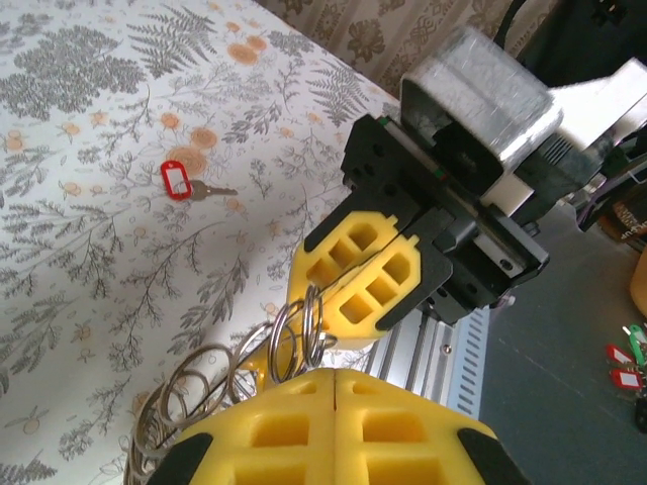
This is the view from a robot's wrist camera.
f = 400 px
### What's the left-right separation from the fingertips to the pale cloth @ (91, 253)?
19.4 cm left.

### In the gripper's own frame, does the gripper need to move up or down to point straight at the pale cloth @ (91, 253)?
Down.

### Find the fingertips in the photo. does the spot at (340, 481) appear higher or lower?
Lower.

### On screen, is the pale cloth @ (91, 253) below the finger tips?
No.

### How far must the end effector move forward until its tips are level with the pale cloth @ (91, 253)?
About 21.2 cm.

